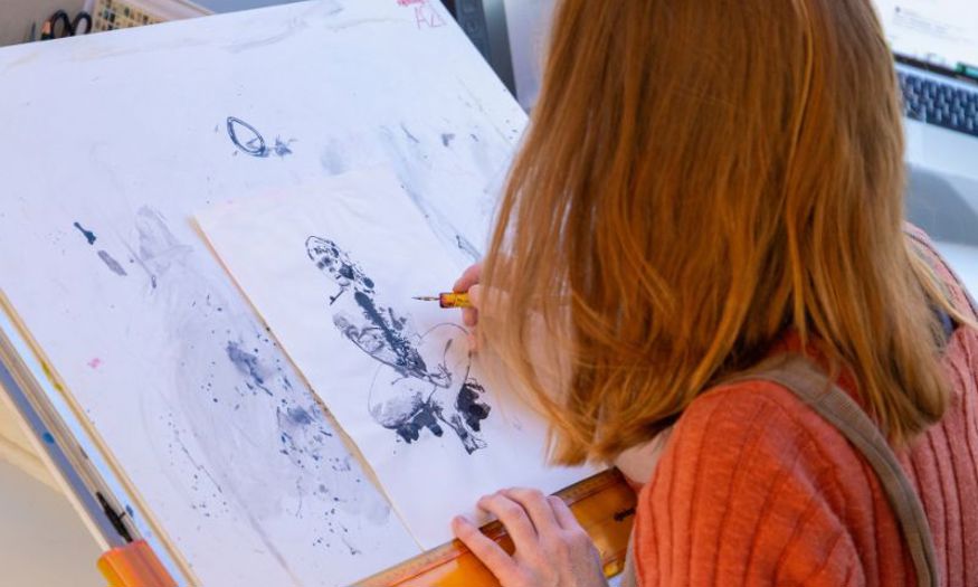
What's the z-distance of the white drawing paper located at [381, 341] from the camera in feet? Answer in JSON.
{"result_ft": 4.4}
